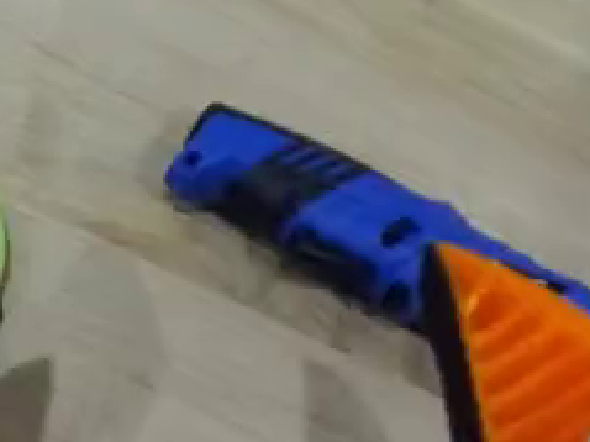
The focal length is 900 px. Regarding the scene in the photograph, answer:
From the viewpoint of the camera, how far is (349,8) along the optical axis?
1.399 ft

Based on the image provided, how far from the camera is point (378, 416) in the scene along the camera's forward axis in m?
0.365

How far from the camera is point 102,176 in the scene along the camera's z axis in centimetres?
36.1

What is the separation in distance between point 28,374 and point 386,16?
233 mm

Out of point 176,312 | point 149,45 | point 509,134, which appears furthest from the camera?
point 509,134

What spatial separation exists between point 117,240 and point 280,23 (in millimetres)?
130

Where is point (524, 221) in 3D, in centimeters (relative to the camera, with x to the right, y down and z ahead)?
(10.0, 0.0, 41.7)

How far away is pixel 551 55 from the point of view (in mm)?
453

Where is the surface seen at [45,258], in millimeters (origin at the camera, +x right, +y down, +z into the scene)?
(-97, 14, 343)

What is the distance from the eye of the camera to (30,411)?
323mm

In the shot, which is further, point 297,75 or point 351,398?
point 297,75

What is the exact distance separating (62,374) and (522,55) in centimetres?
26.4

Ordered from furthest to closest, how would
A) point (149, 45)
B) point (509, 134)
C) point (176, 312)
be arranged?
point (509, 134) > point (149, 45) > point (176, 312)

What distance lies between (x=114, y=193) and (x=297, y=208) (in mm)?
80

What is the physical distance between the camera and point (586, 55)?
0.459 metres

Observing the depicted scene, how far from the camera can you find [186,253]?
362 millimetres

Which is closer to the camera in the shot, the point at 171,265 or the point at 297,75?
the point at 171,265

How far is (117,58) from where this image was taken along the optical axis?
380 mm

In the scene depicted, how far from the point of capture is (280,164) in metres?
0.336

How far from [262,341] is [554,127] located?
0.180 meters

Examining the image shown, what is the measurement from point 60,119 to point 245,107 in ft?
0.263

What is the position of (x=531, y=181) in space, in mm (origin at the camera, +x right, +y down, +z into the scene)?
(105, -18, 425)
